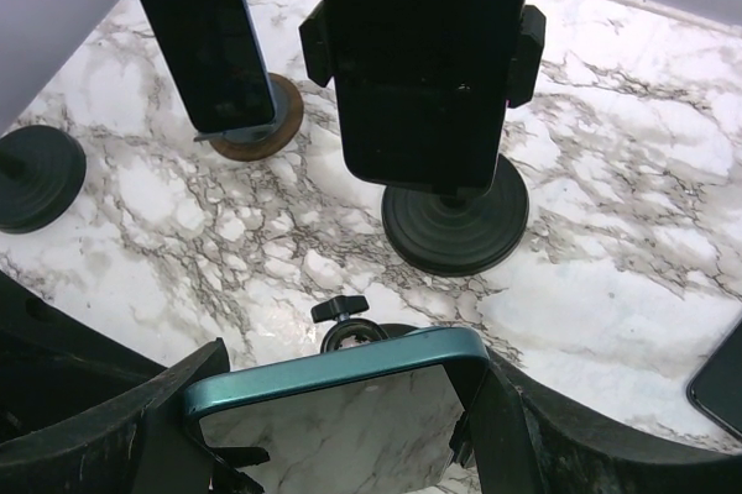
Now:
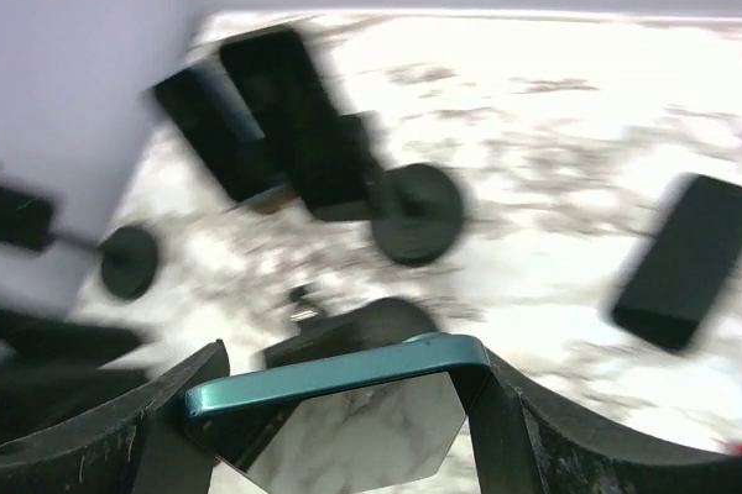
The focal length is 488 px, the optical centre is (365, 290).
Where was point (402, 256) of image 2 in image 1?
[423, 256]
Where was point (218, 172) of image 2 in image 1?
[193, 80]
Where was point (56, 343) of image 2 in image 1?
out of view
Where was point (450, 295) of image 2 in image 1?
[479, 323]
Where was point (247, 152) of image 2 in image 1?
[244, 63]
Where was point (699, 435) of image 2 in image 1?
out of view
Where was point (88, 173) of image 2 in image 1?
out of view
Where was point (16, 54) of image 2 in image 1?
out of view
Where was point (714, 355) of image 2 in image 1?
out of view
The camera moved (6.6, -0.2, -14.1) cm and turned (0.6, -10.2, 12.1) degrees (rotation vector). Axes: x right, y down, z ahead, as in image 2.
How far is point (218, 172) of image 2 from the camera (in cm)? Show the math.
In image 1: (193, 80)
Lens distortion: small
With the camera's turn undone = (193, 80) rotated by (-0.6, 10.2, -12.1) degrees = (249, 126)
Parallax in y = 126 − 172 = -46 px
Pixels from centre = 126 − 290 = -164 px
Depth = (focal length × move down − pixels from centre × move ahead) ÷ parallax = (488 × (-0.2) − (-164) × (-14.1)) ÷ (-46) = (-97.6 − 2312.4) ÷ (-46) = -2410 ÷ (-46) = 52.4 cm
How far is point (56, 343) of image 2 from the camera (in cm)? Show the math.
In image 1: out of view, so can't triangulate
Depth by eye ≈ 30.3 cm
